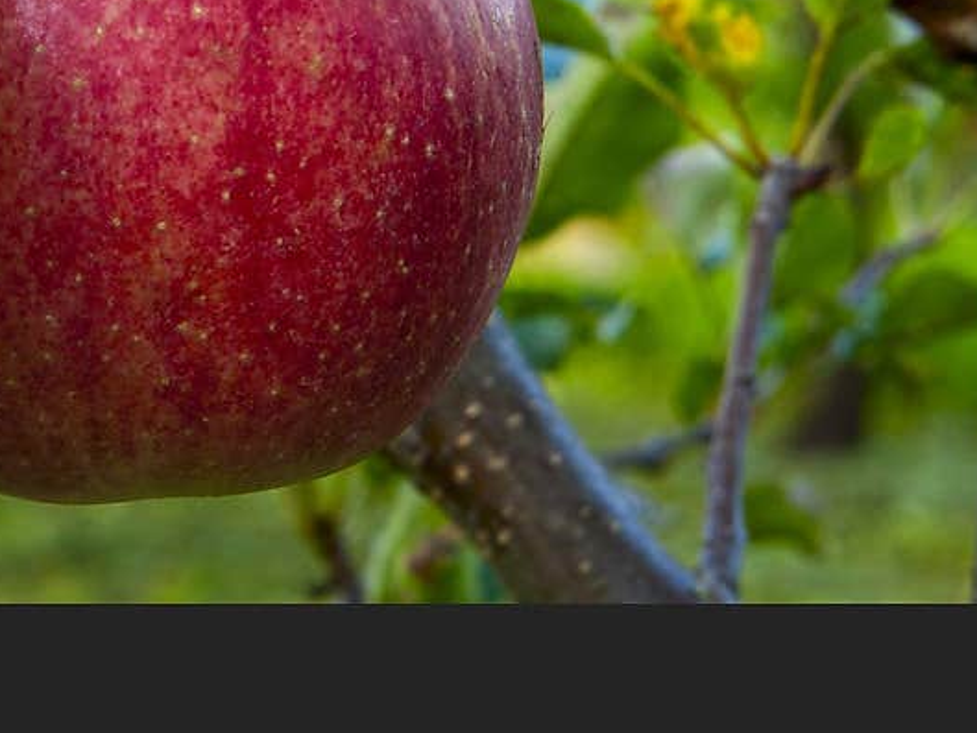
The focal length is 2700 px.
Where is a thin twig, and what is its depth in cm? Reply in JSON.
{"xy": [743, 390], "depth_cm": 43.6}
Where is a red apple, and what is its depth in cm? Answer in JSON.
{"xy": [165, 143], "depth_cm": 26.2}
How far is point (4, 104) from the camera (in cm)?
26.3
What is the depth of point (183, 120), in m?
0.262
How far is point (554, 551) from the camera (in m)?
0.408
